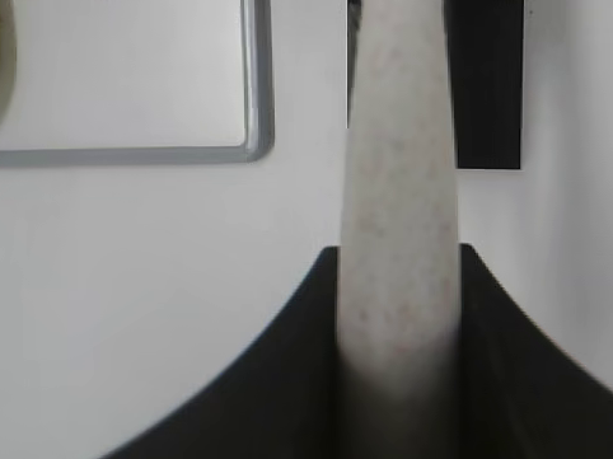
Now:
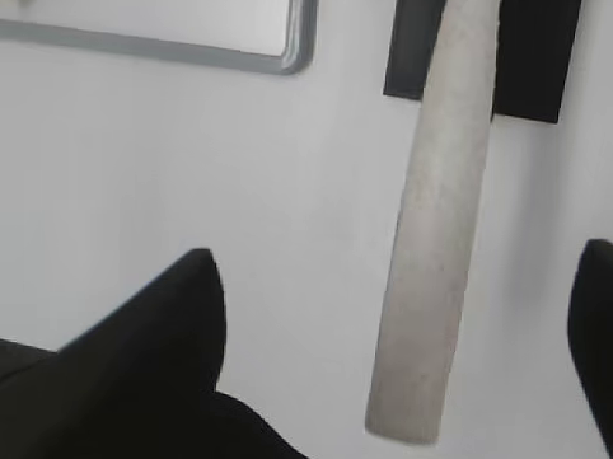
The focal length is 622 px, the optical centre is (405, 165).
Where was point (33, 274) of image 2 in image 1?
[32, 392]
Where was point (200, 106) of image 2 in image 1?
[172, 204]
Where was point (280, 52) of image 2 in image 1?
[242, 142]
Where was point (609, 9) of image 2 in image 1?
[551, 55]
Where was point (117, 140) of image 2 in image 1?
[97, 249]
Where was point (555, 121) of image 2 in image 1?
[518, 167]
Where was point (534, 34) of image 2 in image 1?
[483, 90]
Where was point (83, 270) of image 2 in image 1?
[80, 382]
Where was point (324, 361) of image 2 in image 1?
hidden
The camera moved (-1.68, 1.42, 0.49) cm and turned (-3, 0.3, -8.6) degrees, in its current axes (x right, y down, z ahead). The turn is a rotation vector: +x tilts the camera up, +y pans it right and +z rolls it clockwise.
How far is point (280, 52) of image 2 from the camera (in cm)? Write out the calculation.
In image 1: (242, 142)
Lens distortion: small
Corrected for the turn = (242, 142) rotated by (3, -0.3, 8.6) degrees = (246, 85)
Shift in x = 246 - 280 = -34 px
Pixels from centre = 246 - 405 = -159 px
Depth = (focal length × move right - pixels from centre × move ahead) / shift = (622 × (-1.68) - (-159) × 0.49) / (-34) = (-1044.96 - (-77.91)) / (-34) = -967.05 / (-34) = 28.4 cm
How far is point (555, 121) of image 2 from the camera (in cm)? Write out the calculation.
In image 1: (518, 167)
Lens distortion: small
Corrected for the turn = (518, 167) rotated by (3, -0.3, 8.6) degrees = (516, 151)
Shift in x = 516 - 555 = -39 px
Pixels from centre = 516 - 405 = 111 px
Depth = (focal length × move right - pixels from centre × move ahead) / shift = (622 × (-1.68) - 111 × 0.49) / (-39) = (-1044.96 - 54.39) / (-39) = -1099.35 / (-39) = 28.2 cm
